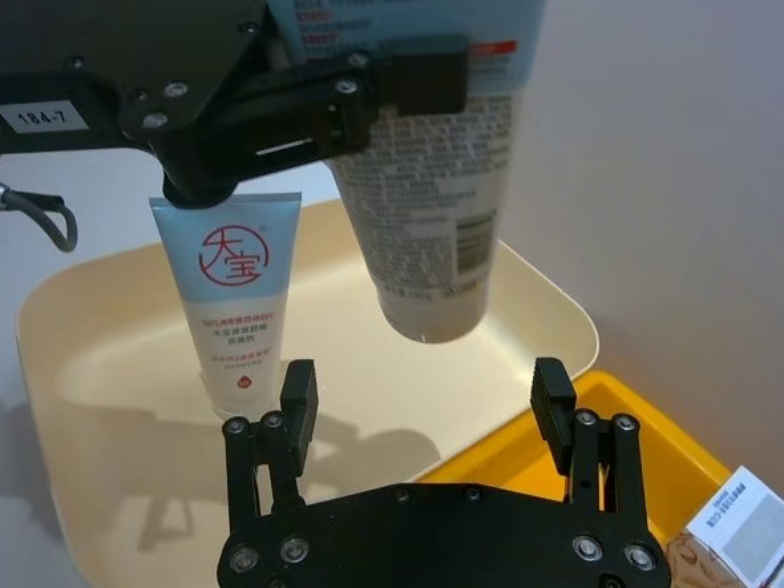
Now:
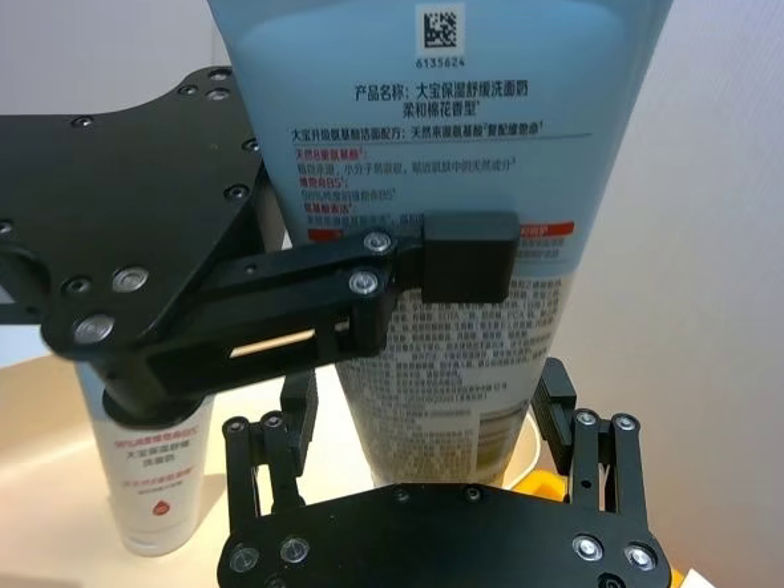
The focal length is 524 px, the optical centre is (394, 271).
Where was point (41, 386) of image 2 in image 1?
[140, 274]
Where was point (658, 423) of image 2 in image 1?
[724, 331]
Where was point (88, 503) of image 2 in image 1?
[184, 376]
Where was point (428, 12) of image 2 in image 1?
out of view
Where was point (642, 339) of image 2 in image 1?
[716, 245]
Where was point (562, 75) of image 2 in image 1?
out of view
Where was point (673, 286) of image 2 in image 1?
[756, 189]
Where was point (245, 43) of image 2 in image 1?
out of view
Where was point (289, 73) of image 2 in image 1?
out of view
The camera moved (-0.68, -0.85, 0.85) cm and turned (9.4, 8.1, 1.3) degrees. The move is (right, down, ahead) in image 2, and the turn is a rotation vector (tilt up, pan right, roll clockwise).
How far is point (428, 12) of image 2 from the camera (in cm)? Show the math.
Same point in image 1: out of view, so can't triangulate
Depth: about 7.7 cm
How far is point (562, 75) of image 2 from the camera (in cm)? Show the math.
Same point in image 1: out of view, so can't triangulate
Depth: about 8.4 cm
